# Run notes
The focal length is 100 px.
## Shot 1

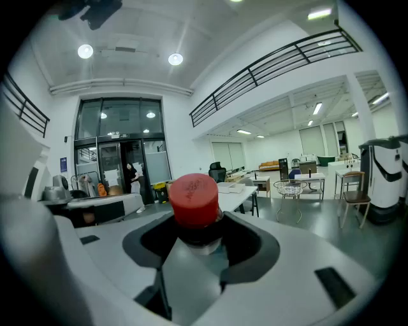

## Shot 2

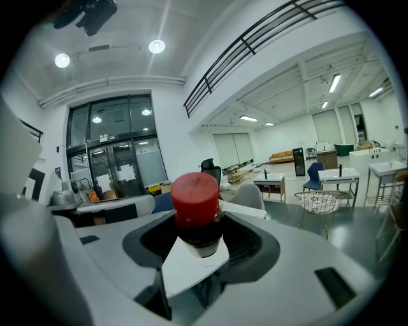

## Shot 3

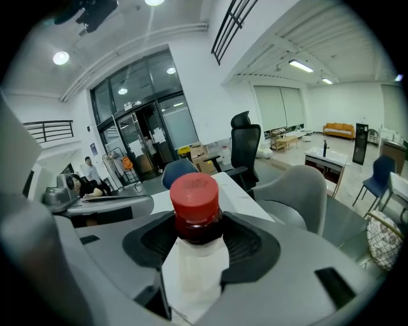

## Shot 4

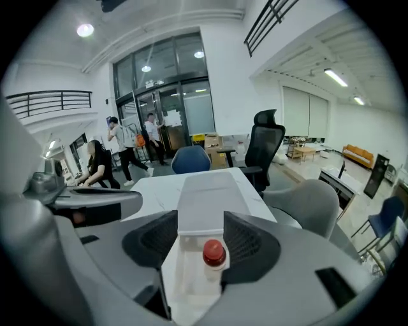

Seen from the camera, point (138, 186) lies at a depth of 53 centimetres.
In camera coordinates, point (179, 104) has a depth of 263 centimetres.
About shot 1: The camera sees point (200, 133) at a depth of 365 centimetres.
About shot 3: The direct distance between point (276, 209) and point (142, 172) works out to 381 centimetres.
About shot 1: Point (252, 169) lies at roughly 695 centimetres from the camera.
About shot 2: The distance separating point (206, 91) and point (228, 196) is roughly 317 centimetres.
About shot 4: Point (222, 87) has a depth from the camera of 218 centimetres.
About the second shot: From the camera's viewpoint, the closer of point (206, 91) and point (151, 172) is point (206, 91).
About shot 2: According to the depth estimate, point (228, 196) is 273 centimetres from the camera.
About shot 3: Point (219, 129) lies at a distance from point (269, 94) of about 254 centimetres.
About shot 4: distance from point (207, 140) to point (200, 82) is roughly 187 centimetres
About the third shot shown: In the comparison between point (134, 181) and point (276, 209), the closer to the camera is point (276, 209).
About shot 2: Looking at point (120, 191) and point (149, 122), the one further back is point (149, 122).
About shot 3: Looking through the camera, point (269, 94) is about 267 centimetres away.
